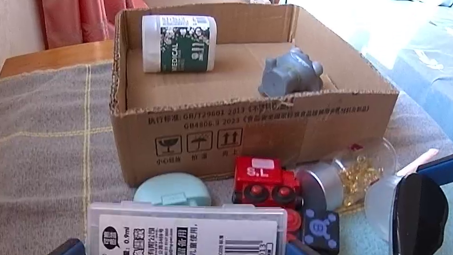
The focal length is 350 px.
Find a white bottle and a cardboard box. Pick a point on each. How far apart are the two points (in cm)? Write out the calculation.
White bottle: at (180, 44), depth ≈ 37.7 cm
Cardboard box: at (283, 131), depth ≈ 27.9 cm
Difference in the image plane ≈ 13.5 cm
Depth difference = 37.7 - 27.9 = 9.8 cm
Straight-line distance = √(difference in the image plane² + depth difference²) = √(13.5² + 9.8²) = 16.7 cm
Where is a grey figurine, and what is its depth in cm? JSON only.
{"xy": [292, 70], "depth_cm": 33.1}
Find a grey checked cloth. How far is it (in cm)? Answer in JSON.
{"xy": [32, 126], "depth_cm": 35.0}
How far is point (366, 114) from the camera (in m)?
0.28
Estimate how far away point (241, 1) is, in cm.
150.5
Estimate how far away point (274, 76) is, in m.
0.34
